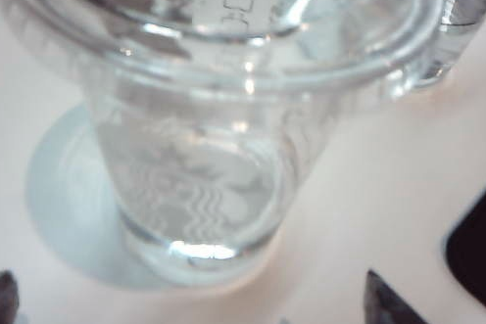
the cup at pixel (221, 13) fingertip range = 208 mm.
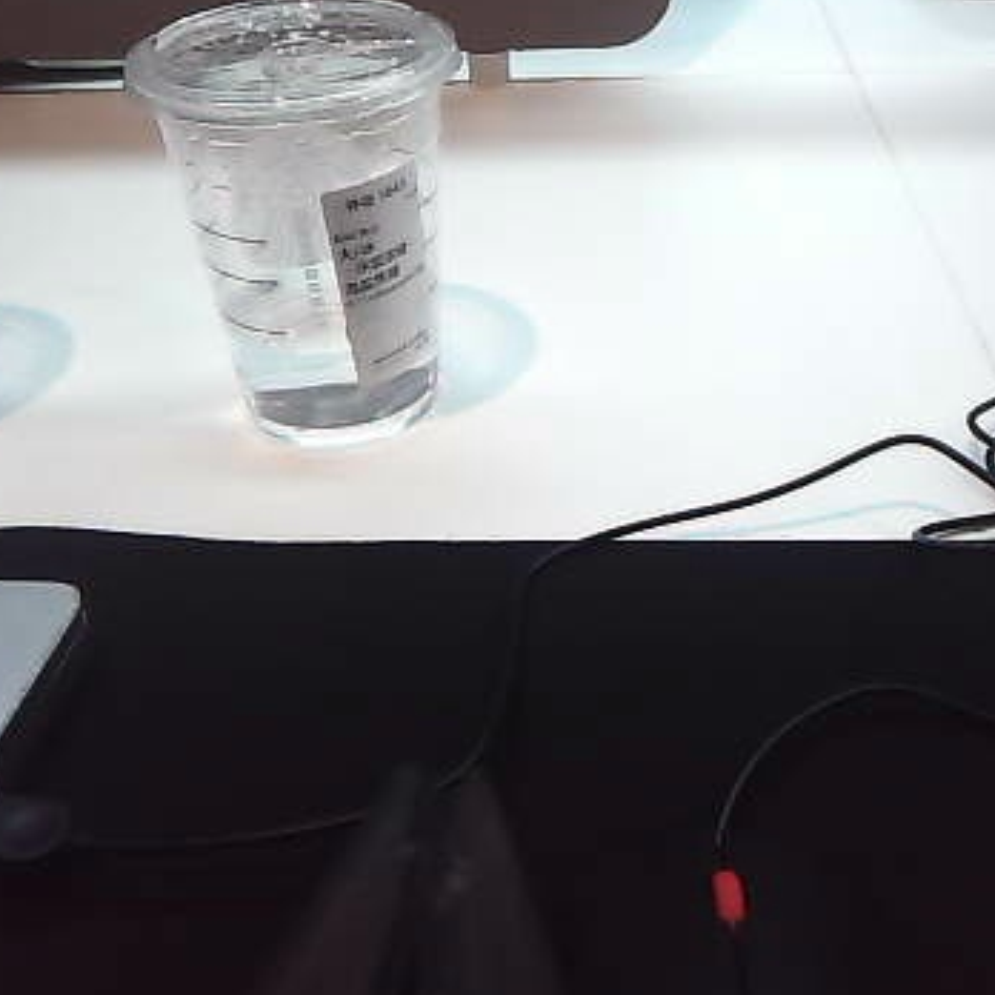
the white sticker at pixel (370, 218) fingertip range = 296 mm.
